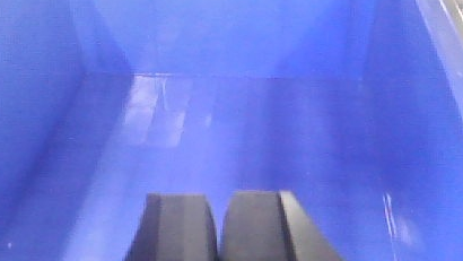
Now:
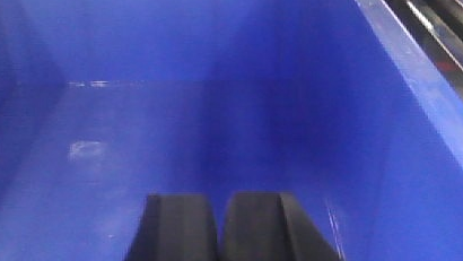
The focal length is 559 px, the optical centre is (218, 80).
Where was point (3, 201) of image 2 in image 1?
[81, 212]
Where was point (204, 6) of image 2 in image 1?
[274, 6]
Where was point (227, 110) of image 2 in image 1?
[292, 115]
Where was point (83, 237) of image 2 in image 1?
hidden
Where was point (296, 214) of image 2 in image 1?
on the gripper
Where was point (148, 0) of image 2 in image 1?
out of view
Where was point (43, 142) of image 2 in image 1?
[114, 145]
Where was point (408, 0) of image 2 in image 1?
out of view
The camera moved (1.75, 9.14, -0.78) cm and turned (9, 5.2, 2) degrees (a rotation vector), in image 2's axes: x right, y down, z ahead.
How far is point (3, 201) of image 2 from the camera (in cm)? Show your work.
Match in image 1: (81, 212)
Lens distortion: small
Corrected for the turn = (81, 212) rotated by (-9, -5.2, -2) degrees = (24, 320)
Shift in y = 320 - 201 = 119 px
Pixels from centre = 320 - 80 = 240 px
Depth = (focal length · move down - pixels from centre · move ahead) / shift = (559 · 9.14 - 240 · (-0.78)) / 119 = (5109.26 - (-187.2)) / 119 = 5296.46 / 119 = 44.5 cm
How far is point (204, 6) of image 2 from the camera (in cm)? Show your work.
Match in image 1: (274, 6)
Lens distortion: small
Corrected for the turn = (274, 6) rotated by (-9, -5.2, -2) degrees = (222, 93)
Shift in y = 93 - 6 = 87 px
Pixels from centre = 93 - 80 = 13 px
Depth = (focal length · move down - pixels from centre · move ahead) / shift = (559 · 9.14 - 13 · (-0.78)) / 87 = (5109.26 - (-10.14)) / 87 = 5119.4 / 87 = 58.8 cm
